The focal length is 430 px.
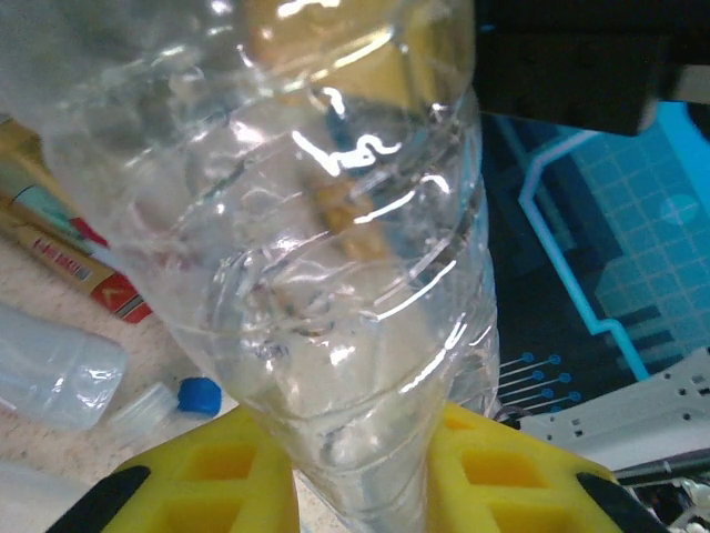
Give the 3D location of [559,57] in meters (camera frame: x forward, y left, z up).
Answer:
(0.115, -0.055, 0.056)

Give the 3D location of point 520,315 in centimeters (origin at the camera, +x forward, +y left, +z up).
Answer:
(72.9, -28.1, -8.5)

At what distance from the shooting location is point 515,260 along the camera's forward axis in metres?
0.707

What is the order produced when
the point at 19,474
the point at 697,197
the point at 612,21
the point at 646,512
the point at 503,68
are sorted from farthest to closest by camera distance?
1. the point at 697,197
2. the point at 19,474
3. the point at 503,68
4. the point at 612,21
5. the point at 646,512

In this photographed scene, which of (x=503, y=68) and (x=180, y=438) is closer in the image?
(x=180, y=438)

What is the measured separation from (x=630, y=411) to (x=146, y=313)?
0.392 metres

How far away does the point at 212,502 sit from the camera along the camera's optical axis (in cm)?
5.7

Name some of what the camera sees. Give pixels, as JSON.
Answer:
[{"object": "clear plastic bottle", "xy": [334, 279]}]

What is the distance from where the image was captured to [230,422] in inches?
3.05

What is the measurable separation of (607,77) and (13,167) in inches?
11.66

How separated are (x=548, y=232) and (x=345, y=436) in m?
0.688

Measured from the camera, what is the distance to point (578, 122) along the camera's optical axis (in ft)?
0.390

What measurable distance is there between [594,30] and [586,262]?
62.9 cm

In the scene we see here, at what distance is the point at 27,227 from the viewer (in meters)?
0.259

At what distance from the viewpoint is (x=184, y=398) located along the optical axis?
0.298 m

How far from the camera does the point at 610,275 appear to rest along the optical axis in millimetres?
649

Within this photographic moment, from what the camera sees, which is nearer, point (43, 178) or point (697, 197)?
point (43, 178)

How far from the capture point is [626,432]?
0.357 metres
